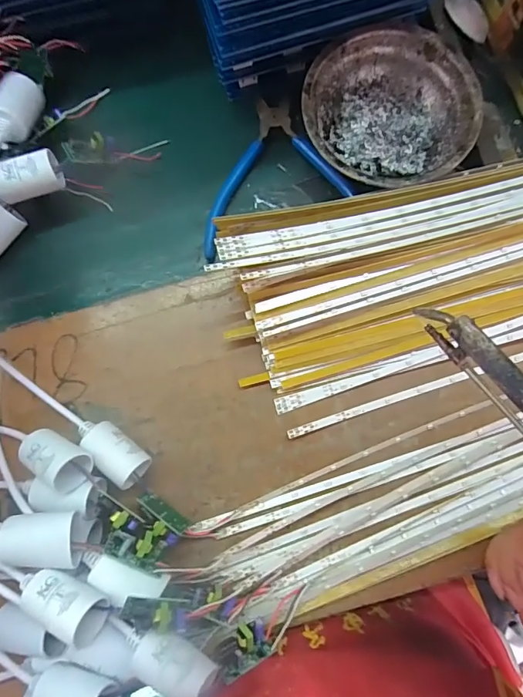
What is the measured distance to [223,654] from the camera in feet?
0.855

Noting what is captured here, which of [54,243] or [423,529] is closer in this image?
[423,529]

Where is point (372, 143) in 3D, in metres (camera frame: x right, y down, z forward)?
(0.083, -0.154, 0.326)

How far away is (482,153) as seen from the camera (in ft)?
1.079

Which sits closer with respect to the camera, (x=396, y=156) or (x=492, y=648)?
(x=396, y=156)

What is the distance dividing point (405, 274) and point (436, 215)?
0.045 metres

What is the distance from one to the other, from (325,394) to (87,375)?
180mm

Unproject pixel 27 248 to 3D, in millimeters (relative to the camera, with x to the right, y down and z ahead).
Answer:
(-187, -80, 348)

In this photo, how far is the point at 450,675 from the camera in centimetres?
28.3

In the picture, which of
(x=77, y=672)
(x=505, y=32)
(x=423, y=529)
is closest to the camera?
(x=77, y=672)

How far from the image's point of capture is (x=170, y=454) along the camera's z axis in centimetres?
32.0

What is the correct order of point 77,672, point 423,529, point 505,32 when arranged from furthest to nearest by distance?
point 505,32 → point 423,529 → point 77,672

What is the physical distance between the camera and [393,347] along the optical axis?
0.318 m

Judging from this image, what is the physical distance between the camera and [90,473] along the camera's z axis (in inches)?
11.55

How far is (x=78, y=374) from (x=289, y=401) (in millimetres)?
162

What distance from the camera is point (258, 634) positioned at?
0.274 meters

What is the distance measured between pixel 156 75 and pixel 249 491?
0.369m

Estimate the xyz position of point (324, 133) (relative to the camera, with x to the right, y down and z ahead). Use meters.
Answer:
(0.049, -0.169, 0.342)

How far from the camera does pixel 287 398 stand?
32.3cm

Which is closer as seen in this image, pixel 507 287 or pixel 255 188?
pixel 507 287

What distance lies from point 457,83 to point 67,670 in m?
0.474

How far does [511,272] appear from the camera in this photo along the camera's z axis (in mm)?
307

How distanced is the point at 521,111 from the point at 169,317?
1.075 feet
